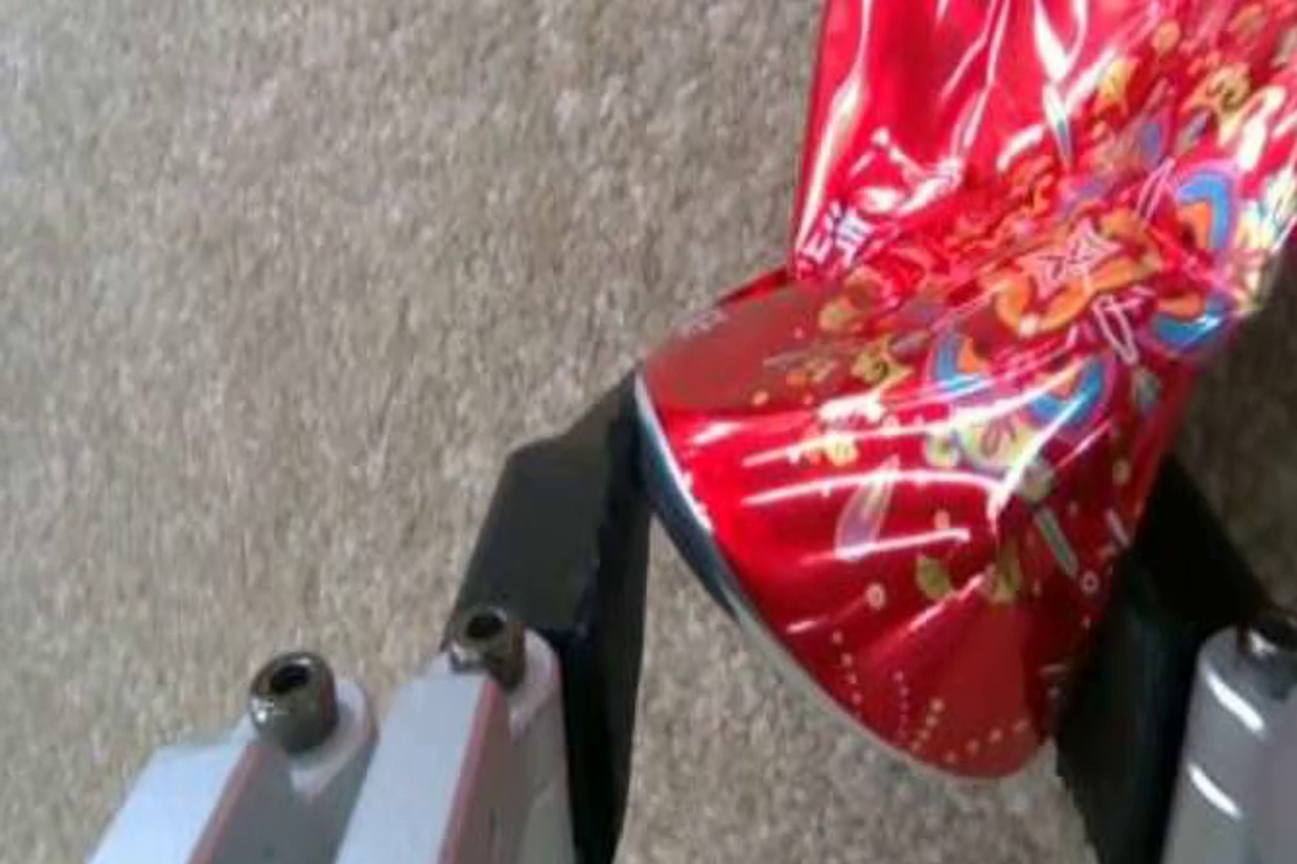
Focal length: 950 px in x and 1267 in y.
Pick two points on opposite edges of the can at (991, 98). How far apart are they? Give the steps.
Actual size ≈ 5.5 cm
Edge pixels: (828, 4), (1279, 265)
Size in pixels = √((1279 − 828)² + (265 − 4)²) = 521 px
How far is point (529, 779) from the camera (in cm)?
7.6
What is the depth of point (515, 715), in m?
0.075
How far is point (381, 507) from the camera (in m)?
0.198
